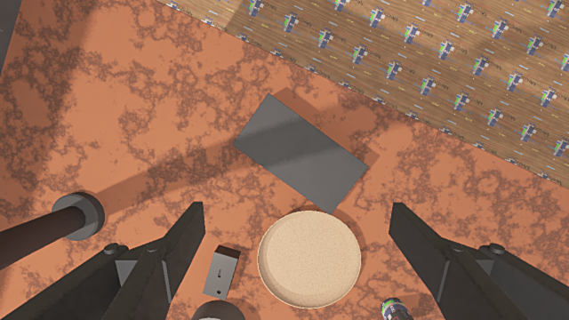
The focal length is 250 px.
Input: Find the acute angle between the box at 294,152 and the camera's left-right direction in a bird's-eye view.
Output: 36 deg
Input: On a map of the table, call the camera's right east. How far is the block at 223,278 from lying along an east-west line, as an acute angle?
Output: 73 deg
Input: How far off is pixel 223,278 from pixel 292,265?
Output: 13 cm
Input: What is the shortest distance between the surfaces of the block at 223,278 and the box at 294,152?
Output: 17 cm
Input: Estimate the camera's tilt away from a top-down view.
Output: 7 deg
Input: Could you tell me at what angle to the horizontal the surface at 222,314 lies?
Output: 90 deg
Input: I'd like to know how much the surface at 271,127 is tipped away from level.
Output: 0 deg
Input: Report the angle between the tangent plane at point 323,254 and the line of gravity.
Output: 90 deg
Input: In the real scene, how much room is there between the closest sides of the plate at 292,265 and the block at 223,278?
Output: 3 cm
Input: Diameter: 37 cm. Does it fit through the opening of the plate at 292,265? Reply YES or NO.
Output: NO
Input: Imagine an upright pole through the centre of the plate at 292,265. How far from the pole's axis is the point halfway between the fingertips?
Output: 19 cm
